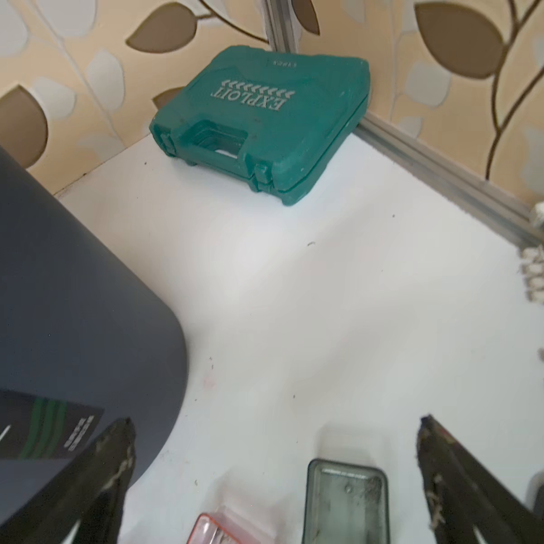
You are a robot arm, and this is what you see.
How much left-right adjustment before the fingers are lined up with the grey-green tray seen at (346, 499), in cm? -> Maybe 5 centimetres to the right.
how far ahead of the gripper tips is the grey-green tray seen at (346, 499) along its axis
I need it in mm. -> Close to 54 millimetres.
